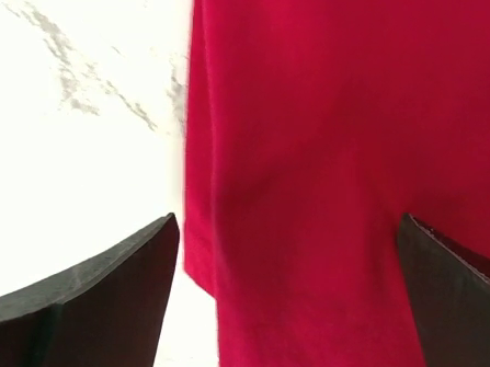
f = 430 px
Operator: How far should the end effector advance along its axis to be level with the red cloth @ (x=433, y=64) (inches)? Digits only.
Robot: 1.7
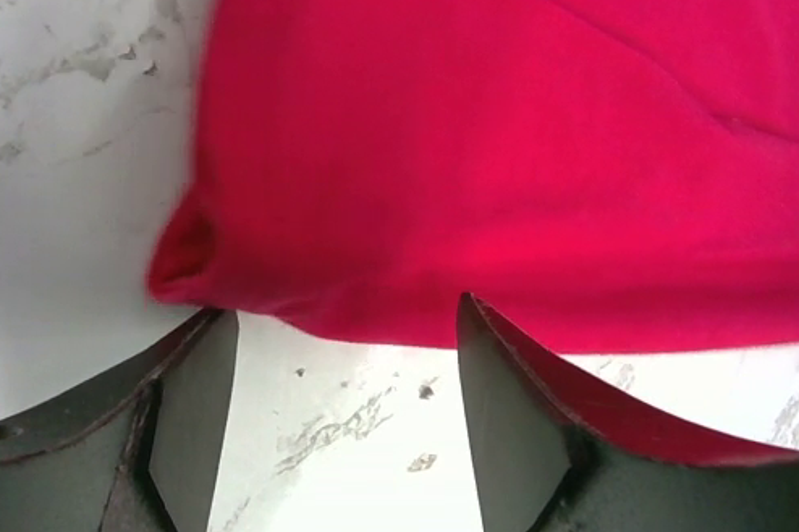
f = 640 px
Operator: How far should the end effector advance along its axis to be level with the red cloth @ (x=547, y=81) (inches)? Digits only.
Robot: 2.6
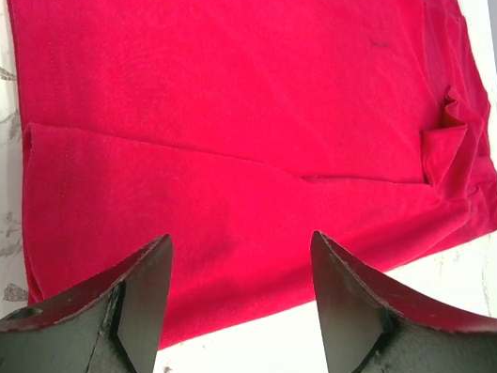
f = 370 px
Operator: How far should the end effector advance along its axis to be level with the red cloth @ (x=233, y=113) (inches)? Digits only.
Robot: 4.2
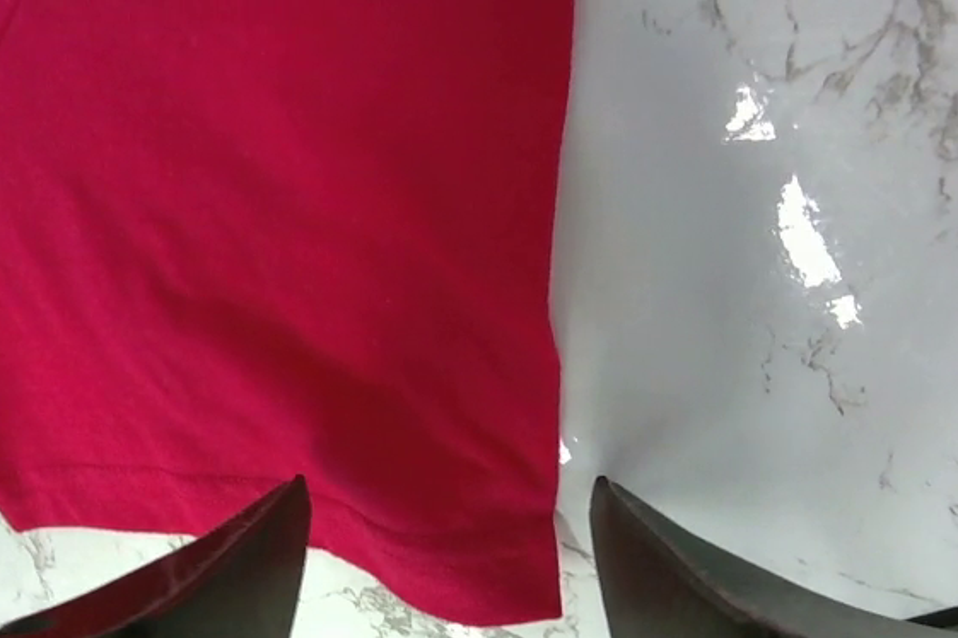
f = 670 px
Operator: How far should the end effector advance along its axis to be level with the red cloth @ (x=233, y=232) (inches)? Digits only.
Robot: 1.6
